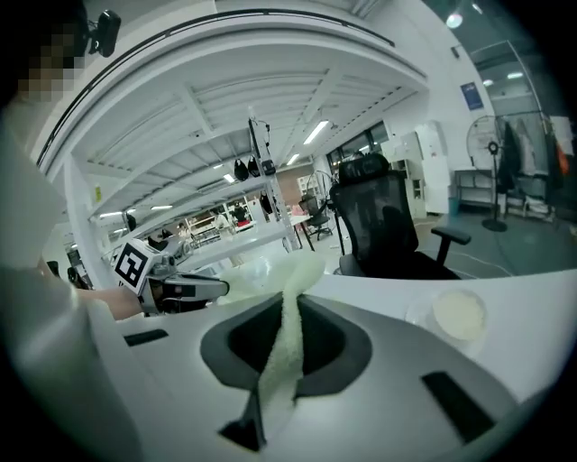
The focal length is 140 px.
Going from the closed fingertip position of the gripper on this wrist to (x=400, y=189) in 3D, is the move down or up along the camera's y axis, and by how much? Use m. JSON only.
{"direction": "up", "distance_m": 0.305}

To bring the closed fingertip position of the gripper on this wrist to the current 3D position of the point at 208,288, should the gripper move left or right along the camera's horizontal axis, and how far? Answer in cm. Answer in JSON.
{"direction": "left", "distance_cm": 11.9}

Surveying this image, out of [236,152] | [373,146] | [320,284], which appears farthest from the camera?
[373,146]

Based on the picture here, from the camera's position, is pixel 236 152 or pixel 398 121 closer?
pixel 236 152

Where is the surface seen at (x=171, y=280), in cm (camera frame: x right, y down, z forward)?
(-18.0, 7.8, 15.9)

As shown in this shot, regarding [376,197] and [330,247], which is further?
[330,247]

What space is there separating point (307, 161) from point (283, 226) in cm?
419.9

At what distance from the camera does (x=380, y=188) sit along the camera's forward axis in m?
0.754

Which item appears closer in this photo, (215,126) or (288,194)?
(215,126)

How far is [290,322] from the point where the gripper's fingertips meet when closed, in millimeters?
25

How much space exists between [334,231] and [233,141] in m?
2.952

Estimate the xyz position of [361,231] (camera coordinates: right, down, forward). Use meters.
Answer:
(0.446, 0.018, 0.808)

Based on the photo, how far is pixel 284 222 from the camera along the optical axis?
979 millimetres

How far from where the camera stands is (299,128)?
276.2cm

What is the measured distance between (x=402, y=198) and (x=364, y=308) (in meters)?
0.809

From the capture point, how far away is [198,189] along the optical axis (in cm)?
403.0

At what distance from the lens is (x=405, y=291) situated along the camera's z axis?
223 millimetres

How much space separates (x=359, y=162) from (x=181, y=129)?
245.9 cm

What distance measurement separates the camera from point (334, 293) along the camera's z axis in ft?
1.008

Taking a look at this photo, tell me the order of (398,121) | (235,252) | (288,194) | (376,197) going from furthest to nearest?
(288,194), (398,121), (235,252), (376,197)

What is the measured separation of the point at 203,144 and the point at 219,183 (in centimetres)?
392.1

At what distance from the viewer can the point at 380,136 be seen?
2819 millimetres

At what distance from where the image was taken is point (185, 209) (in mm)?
799

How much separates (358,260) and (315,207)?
7.885 ft

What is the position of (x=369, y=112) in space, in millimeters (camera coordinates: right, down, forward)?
(1913, -2843, 2436)

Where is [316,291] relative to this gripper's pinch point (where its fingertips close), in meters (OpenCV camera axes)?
(0.075, 0.113, 0.227)

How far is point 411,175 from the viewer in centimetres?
202.7
